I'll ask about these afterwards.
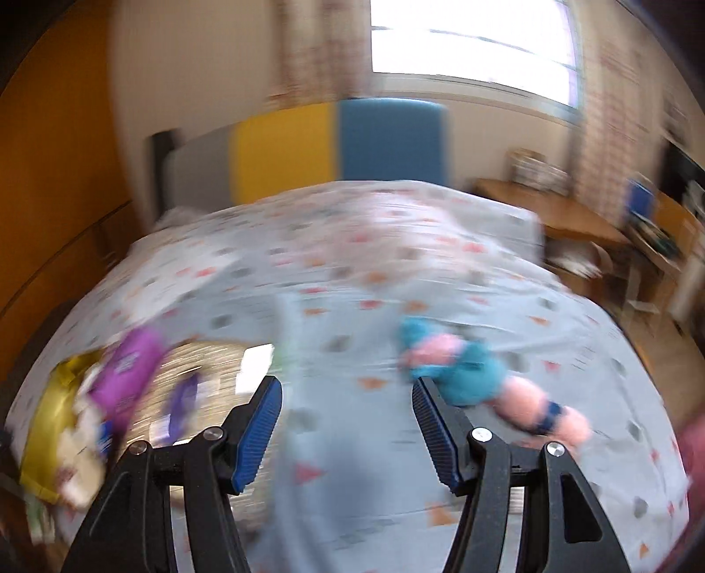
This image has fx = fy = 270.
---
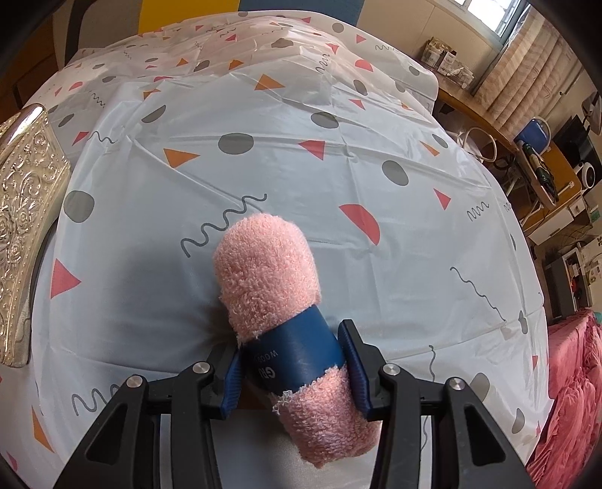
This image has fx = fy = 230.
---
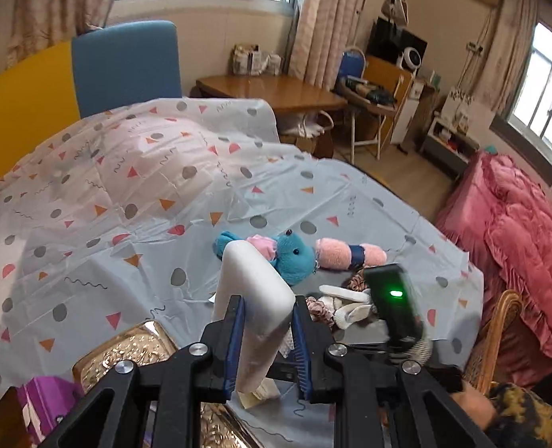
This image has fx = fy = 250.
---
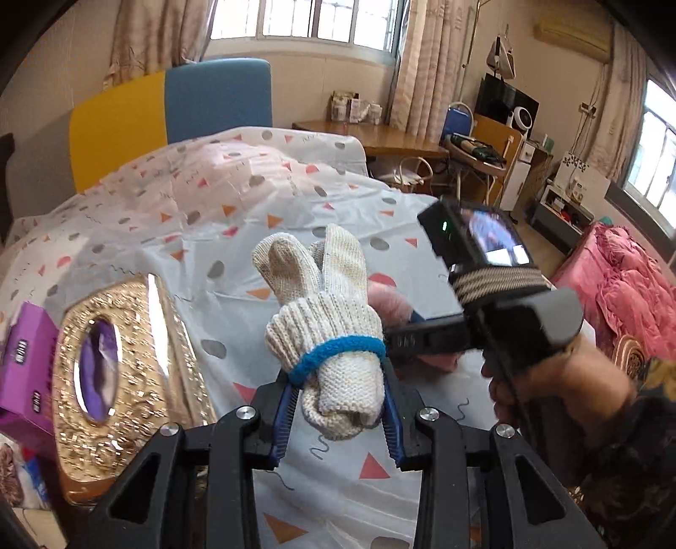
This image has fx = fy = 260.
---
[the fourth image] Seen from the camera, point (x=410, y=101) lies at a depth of 104.9 centimeters.
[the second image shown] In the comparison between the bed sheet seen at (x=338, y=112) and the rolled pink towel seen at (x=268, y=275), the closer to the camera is the rolled pink towel.
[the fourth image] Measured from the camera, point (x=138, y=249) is 32.6 centimeters away.
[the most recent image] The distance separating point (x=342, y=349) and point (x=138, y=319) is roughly 14.9 centimeters.
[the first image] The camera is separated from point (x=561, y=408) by 21.3 centimeters.
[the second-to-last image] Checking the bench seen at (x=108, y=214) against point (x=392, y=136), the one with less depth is the bench seen at (x=108, y=214).
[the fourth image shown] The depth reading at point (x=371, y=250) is 39.0 centimeters.
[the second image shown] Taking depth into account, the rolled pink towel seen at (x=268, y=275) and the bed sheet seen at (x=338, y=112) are 23.0 centimeters apart.
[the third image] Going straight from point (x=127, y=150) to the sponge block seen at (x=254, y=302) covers 50.0 centimeters.
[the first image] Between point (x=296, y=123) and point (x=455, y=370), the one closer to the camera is point (x=455, y=370).
